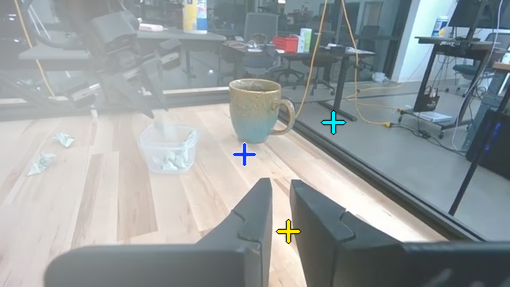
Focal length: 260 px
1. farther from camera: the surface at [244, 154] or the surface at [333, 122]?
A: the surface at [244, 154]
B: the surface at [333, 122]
B
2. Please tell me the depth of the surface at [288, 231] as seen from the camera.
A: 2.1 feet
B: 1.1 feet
B
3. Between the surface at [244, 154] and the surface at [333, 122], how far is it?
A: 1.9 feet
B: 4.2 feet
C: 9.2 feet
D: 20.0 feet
C
